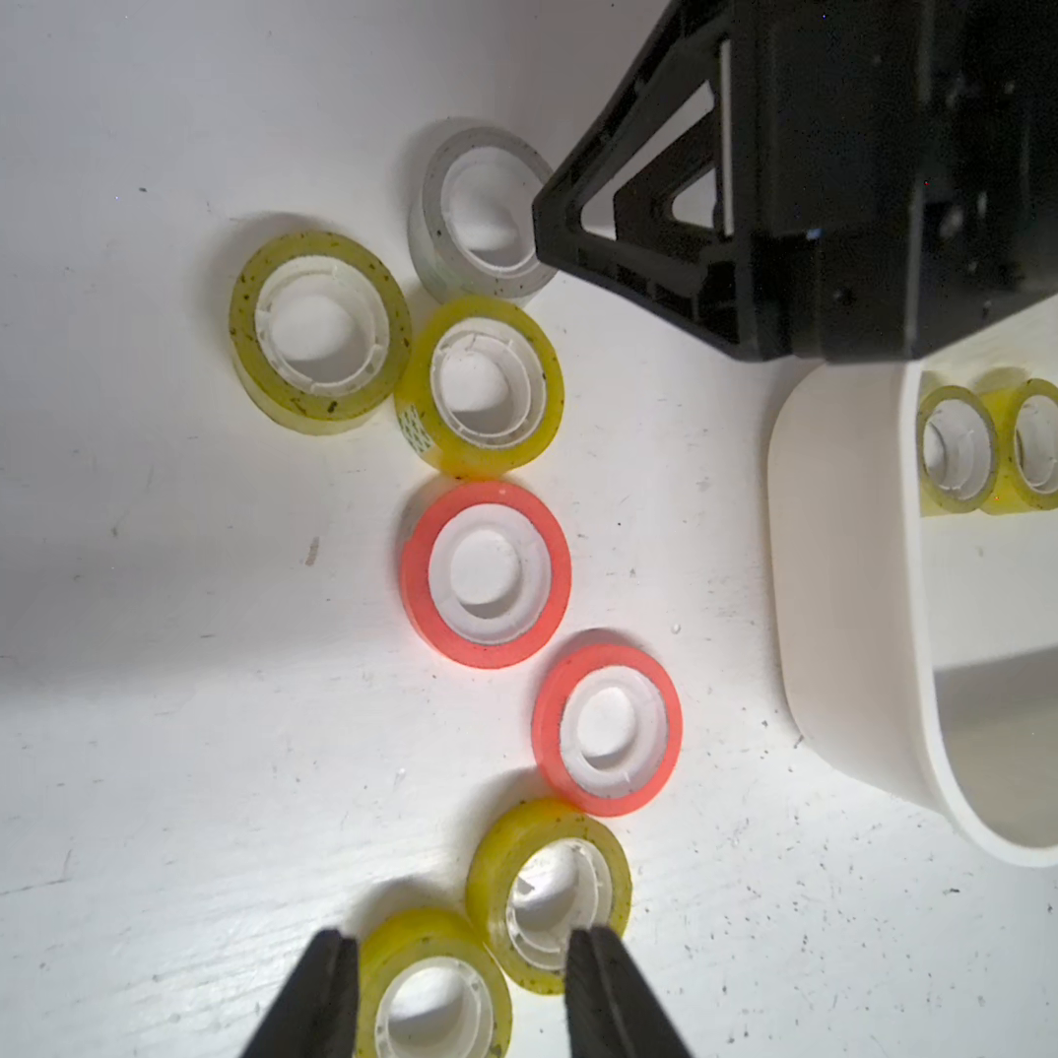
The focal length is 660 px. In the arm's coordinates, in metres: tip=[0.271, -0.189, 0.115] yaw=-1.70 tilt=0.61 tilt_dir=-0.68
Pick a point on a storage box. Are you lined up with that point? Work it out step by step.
Storage box: at (854, 614)
Spot straight below the gripper: (348, 780)
Error right in the picture ≈ 0.140 m
Error up in the picture ≈ 0.044 m
Picture right, in the arm's axes = (cos(yaw), sin(yaw)) = (cos(-1.70), sin(-1.70)) = (-0.129, -0.992)
Picture up, in the arm's axes = (-sin(yaw), cos(yaw)) = (0.992, -0.129)
Move = error right * picture right + error up * picture up = 0.140 * (-0.129, -0.992) + 0.044 * (0.992, -0.129) = (0.026, -0.145) m
New position = tip + move = (0.271, -0.189) + (0.026, -0.145) = (0.297, -0.334) m
Distance to move = sqrt(0.026^2 + (-0.145)^2) = 0.147 m
Lined up (within 0.02 m)? 0.147 >= 0.02, so no
